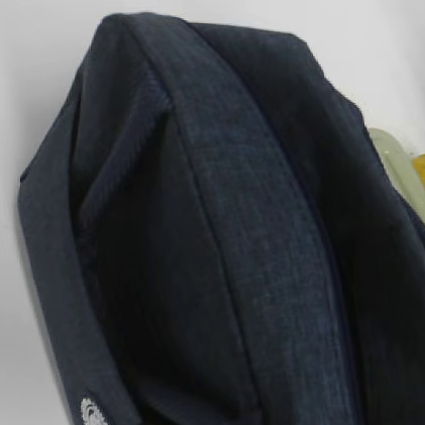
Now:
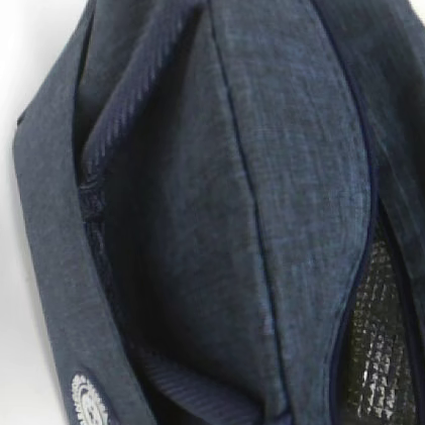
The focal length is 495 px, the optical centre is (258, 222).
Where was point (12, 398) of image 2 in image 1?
[2, 403]
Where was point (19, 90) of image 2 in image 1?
[24, 124]
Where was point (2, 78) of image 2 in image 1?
[9, 112]
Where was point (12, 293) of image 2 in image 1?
[7, 305]
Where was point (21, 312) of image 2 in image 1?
[15, 323]
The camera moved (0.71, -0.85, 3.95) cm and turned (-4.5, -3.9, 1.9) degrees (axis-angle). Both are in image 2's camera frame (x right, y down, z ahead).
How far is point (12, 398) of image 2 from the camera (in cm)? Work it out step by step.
Same point in image 1: (2, 403)
Lens distortion: small
Without the rotation = (2, 403) rotated by (4.5, 3.9, -1.9) degrees = (54, 363)
Disparity in x = 54 - 12 = 42 px
Pixels from centre = 54 - 258 = -204 px
Depth = (focal length · move right - pixels from centre · move ahead) / disparity = (495 · 0.71 - (-204) · 3.95) / 42 = (351.45 - (-805.8)) / 42 = 1157.25 / 42 = 27.6 cm
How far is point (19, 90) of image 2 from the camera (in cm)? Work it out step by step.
Same point in image 1: (24, 124)
Lens distortion: small
Without the rotation = (24, 124) rotated by (4.5, 3.9, -1.9) degrees = (57, 94)
Disparity in x = 57 - 19 = 38 px
Pixels from centre = 57 - 258 = -201 px
Depth = (focal length · move right - pixels from centre · move ahead) / disparity = (495 · 0.71 - (-201) · 3.95) / 38 = (351.45 - (-793.95)) / 38 = 1145.4 / 38 = 30.1 cm
